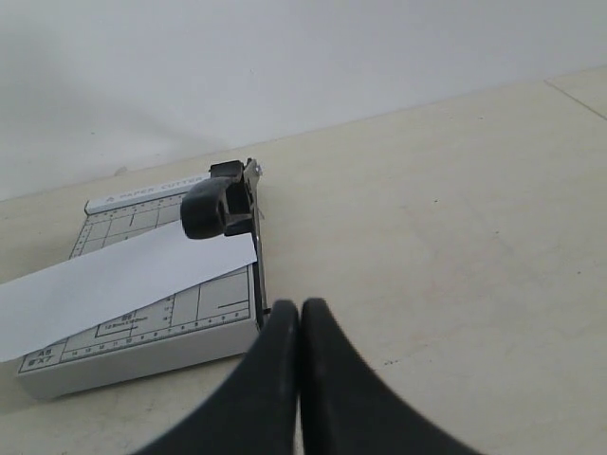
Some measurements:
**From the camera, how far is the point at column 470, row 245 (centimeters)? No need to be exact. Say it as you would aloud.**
forty centimetres

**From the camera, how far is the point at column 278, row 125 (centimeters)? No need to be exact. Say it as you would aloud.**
sixty-three centimetres

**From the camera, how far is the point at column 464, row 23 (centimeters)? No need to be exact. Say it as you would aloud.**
fifty-seven centimetres

